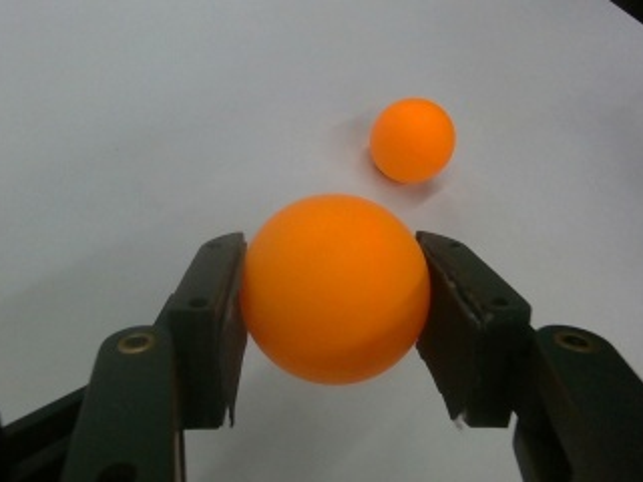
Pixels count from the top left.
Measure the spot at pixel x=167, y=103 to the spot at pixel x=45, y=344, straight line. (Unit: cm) 12.3
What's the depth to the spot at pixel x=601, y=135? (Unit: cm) 30.9
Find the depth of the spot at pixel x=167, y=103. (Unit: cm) 20.5
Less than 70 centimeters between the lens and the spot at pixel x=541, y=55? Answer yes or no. yes
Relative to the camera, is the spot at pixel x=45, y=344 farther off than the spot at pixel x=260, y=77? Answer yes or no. no
